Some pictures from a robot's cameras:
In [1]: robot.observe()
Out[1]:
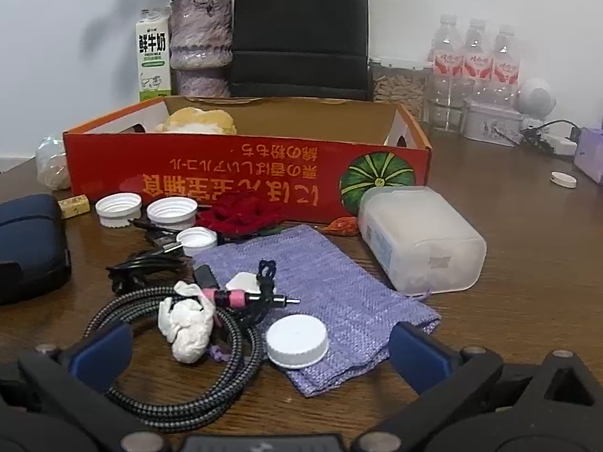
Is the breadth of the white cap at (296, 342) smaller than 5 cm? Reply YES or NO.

YES.

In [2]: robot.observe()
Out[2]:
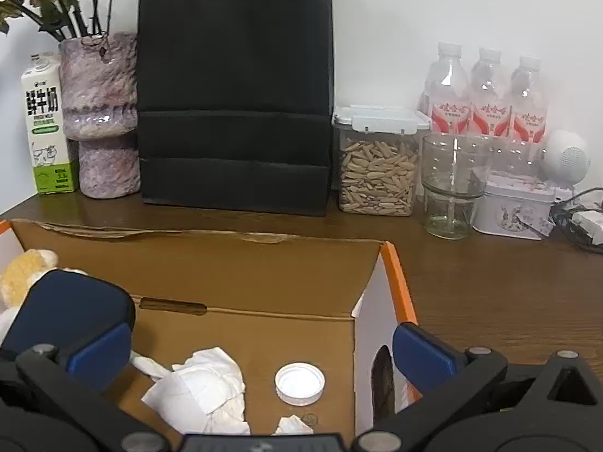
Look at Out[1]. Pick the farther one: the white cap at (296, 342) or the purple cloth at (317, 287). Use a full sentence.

Ranking the white cap at (296, 342) and the purple cloth at (317, 287) by depth, the farther comes out as the purple cloth.

